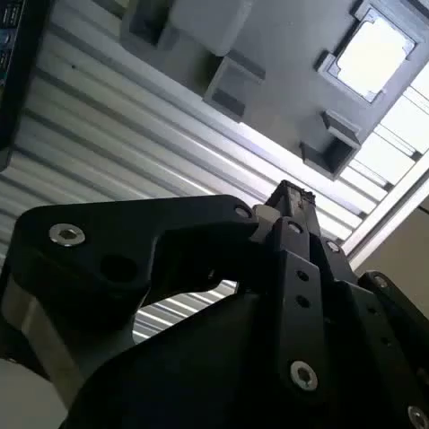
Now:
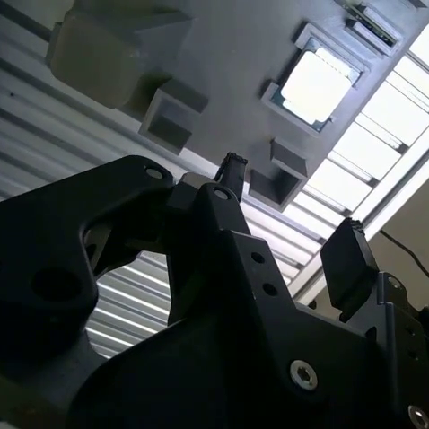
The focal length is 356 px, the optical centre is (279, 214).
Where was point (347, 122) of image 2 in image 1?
[397, 94]
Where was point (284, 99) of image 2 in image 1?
[339, 70]
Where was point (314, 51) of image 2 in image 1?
[372, 22]
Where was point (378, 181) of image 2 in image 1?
[421, 155]
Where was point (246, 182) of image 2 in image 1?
[298, 156]
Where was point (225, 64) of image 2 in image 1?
[284, 36]
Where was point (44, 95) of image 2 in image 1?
[105, 68]
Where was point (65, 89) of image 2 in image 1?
[126, 61]
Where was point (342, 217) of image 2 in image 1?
[384, 191]
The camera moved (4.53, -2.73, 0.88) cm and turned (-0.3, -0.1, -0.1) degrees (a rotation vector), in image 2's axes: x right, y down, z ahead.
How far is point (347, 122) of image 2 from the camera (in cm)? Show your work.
Same point in image 1: (397, 94)
Lens distortion: small
With the camera's turn undone = (397, 94) rotated by (0.3, 0.1, 0.1) degrees = (398, 92)
Shift in x = 398 - 347 = 51 px
Pixels from centre = 398 - 279 = 119 px
Depth = (focal length * move right - pixels from centre * move ahead) / shift = (356 * 4.53 - 119 * 0.88) / 51 = (1612.68 - 104.72) / 51 = 1507.96 / 51 = 29.6 cm
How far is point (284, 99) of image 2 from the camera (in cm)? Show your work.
Same point in image 1: (339, 70)
Lens distortion: small
With the camera's turn undone = (339, 70) rotated by (0.3, 0.1, 0.1) degrees = (340, 68)
Shift in x = 340 - 284 = 56 px
Pixels from centre = 340 - 279 = 61 px
Depth = (focal length * move right - pixels from centre * move ahead) / shift = (356 * 4.53 - 61 * 0.88) / 56 = (1612.68 - 53.68) / 56 = 1559 / 56 = 27.8 cm
